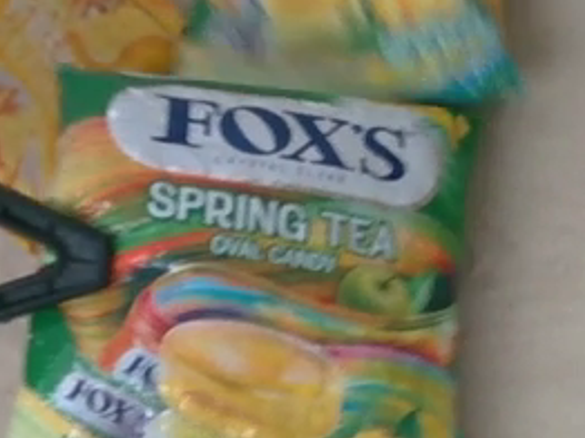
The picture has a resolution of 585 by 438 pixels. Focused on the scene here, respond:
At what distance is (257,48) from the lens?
12.77 inches

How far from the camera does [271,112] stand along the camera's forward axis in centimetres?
26.4

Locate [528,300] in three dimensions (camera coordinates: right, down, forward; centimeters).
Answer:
(7.5, 2.6, 28.5)

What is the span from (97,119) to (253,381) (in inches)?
3.38

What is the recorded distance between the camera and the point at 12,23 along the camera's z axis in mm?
445

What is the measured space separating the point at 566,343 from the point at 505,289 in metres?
0.027

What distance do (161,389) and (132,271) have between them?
3.3cm

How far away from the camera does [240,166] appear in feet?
0.822

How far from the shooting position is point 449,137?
0.919 ft

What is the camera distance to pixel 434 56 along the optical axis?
11.40 inches

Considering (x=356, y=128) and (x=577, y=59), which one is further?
(x=577, y=59)

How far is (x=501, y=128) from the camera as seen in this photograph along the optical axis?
305 millimetres

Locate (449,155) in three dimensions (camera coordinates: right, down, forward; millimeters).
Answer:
(48, -19, 277)

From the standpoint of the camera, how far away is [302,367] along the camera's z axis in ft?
0.778

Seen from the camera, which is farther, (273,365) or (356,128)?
(356,128)

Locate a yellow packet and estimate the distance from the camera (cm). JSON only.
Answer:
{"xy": [39, 34], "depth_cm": 42.9}

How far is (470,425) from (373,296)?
0.227 ft

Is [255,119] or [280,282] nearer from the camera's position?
[280,282]
